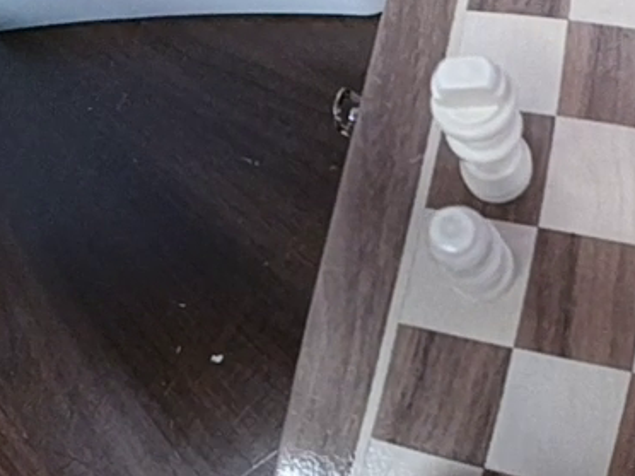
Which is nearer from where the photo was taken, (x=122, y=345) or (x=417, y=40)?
(x=417, y=40)

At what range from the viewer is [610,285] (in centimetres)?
12.6

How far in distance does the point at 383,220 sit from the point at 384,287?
1.8cm

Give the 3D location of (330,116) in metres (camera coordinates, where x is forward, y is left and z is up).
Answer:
(0.194, -0.004, 0.041)

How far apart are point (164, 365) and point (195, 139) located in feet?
0.278

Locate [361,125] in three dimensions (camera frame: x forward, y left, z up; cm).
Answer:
(16.2, -1.2, 3.2)

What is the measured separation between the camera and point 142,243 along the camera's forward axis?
21.5 cm

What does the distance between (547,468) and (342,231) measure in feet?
0.267

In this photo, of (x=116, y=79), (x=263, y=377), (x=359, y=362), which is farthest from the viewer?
(x=116, y=79)

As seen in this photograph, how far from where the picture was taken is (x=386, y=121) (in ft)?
0.521

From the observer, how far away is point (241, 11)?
216 millimetres

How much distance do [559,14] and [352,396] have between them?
4.72 inches

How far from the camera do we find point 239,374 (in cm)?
18.7

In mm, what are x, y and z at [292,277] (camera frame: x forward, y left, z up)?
(187, 8, -13)

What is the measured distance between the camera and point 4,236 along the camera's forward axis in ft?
0.828

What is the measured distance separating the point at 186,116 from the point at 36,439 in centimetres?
14.9

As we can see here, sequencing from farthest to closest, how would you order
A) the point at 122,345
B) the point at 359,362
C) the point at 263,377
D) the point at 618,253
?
the point at 122,345, the point at 263,377, the point at 359,362, the point at 618,253

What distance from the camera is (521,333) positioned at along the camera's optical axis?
0.434 feet

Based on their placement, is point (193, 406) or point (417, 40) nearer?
point (417, 40)

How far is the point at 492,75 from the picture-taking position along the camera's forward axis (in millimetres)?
93

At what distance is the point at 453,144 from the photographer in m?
0.118

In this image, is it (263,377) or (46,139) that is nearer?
(263,377)
